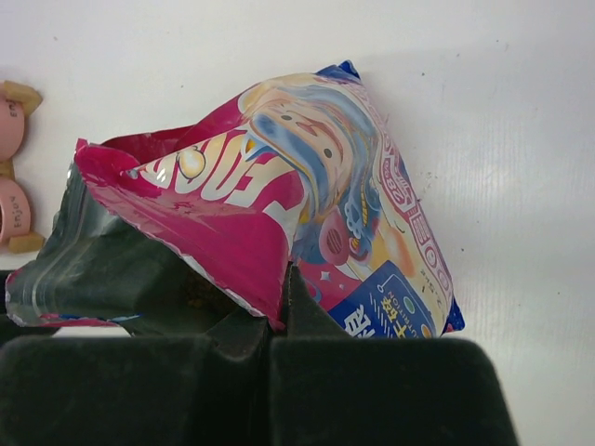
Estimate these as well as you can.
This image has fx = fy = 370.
The spot at pixel x=466, y=23 is less than 800 mm from camera, true? Return a boolean.
true
Tell me the distance from the viewpoint to the spot at pixel x=27, y=416. In millimeters, please.
30
Which of these is closer to the viewer: the spot at pixel x=405, y=141 or the spot at pixel x=407, y=249?
spot at pixel x=407, y=249
What's the camera depth reading for the spot at pixel x=512, y=47? In millimeters, please.
372
Quick one: depth of the spot at pixel x=509, y=340? In millimeters, please.
392
